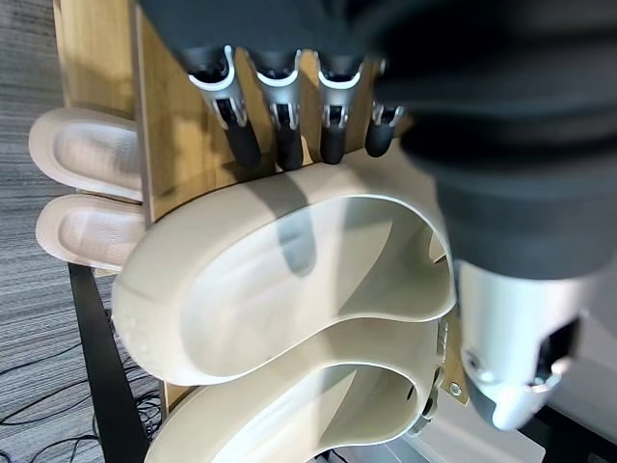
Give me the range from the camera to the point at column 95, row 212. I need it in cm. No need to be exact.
41cm.
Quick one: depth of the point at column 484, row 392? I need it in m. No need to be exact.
0.10m.
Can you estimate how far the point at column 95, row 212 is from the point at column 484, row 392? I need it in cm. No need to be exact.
48cm.
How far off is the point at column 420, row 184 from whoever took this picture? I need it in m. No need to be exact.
0.15m.
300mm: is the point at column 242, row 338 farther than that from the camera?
No.
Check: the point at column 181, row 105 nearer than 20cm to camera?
Yes.
